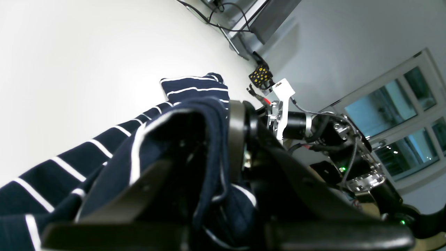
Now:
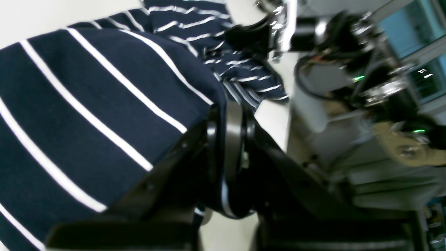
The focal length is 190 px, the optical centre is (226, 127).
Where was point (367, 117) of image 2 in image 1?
[359, 201]
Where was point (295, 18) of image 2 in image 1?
[287, 113]
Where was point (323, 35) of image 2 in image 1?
[310, 128]
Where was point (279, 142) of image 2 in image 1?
hidden
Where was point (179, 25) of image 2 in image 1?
hidden
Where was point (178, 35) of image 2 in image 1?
hidden
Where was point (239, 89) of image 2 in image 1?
hidden
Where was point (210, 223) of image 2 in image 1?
out of view
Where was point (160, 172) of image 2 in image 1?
on the gripper
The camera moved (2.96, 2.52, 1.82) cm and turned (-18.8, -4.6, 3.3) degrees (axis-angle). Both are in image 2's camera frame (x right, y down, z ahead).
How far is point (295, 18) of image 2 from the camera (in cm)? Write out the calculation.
In image 1: (287, 113)
Lens distortion: small
Without the rotation = (287, 113) rotated by (18.8, 4.6, -3.3) degrees = (308, 40)
Shift in y = 40 − 18 = 22 px
Pixels from centre = 40 − 127 = -87 px
Depth = (focal length × move down − pixels from centre × move ahead) / shift = (190 × 2.52 − (-87) × 1.82) / 22 = (478.8 − (-158.34)) / 22 = 637.14 / 22 = 29.0 cm
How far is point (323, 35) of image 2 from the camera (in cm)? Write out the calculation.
In image 1: (310, 128)
Lens distortion: small
Without the rotation = (310, 128) rotated by (18.8, 4.6, -3.3) degrees = (333, 56)
Shift in y = 56 − 35 = 21 px
Pixels from centre = 56 − 127 = -71 px
Depth = (focal length × move down − pixels from centre × move ahead) / shift = (190 × 2.52 − (-71) × 1.82) / 21 = (478.8 − (-129.22)) / 21 = 608.02 / 21 = 29.0 cm
